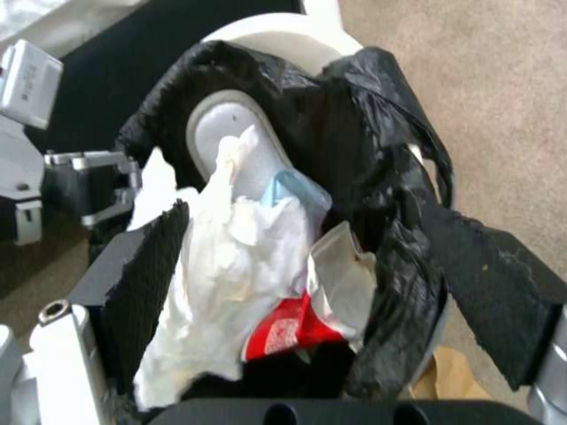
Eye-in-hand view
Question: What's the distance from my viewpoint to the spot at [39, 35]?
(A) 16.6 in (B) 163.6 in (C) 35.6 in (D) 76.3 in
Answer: A

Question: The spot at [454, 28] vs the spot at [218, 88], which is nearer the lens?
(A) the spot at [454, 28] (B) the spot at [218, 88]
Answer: B

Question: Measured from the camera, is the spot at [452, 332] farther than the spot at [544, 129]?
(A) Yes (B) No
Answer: B

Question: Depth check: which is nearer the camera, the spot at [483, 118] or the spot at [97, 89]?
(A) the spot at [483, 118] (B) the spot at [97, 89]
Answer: B

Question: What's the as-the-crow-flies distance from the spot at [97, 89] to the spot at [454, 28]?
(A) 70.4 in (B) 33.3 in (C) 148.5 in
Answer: B

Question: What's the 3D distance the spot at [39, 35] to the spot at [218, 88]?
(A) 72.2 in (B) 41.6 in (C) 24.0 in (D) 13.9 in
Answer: D

